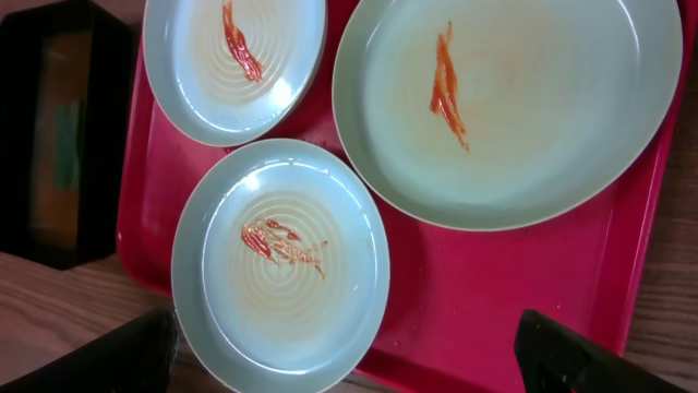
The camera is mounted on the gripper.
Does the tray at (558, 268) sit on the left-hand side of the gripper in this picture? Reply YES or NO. NO.
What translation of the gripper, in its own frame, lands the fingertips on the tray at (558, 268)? Right by 0.122 m, down by 0.051 m and forward by 0.096 m.
